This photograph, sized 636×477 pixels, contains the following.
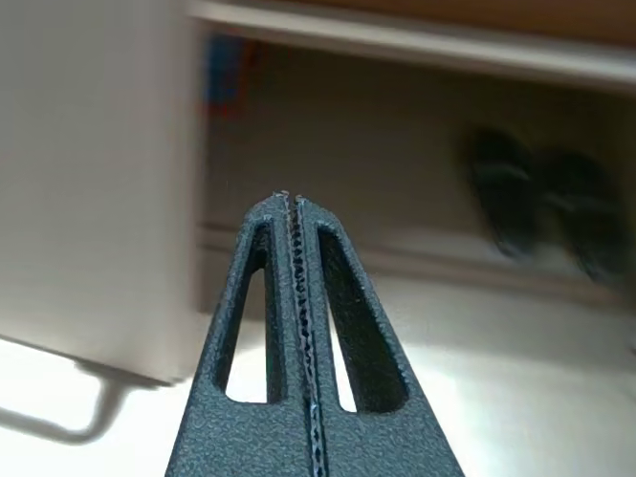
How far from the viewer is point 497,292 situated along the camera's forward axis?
3.468 ft

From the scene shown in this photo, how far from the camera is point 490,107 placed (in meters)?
1.242

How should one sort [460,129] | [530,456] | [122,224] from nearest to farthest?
[122,224], [530,456], [460,129]

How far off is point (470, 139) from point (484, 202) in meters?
0.161

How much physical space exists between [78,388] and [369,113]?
28.17 inches

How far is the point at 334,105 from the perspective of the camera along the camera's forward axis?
1186 mm

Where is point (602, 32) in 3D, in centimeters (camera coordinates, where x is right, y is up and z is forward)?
(32.0, 23.6, 76.0)

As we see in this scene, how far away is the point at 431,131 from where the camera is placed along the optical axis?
1183 mm

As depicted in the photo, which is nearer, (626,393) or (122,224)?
(122,224)

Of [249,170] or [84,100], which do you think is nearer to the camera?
[84,100]

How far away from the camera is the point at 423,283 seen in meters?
1.050

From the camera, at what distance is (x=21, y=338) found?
2.772ft

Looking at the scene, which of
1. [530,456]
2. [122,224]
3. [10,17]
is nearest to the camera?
[10,17]

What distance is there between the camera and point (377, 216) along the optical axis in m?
1.049

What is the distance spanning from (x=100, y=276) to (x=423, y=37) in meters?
0.463

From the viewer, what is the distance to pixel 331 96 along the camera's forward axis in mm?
1199

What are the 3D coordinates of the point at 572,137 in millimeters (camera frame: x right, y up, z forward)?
(462, 187, 1217)

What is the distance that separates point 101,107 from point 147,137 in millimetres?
44

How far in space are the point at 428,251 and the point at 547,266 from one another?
18.3cm

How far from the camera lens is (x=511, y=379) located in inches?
38.47

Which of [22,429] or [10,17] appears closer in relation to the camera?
[10,17]

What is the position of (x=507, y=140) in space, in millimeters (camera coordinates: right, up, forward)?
(328, 172, 1152)

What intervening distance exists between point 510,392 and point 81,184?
704 mm
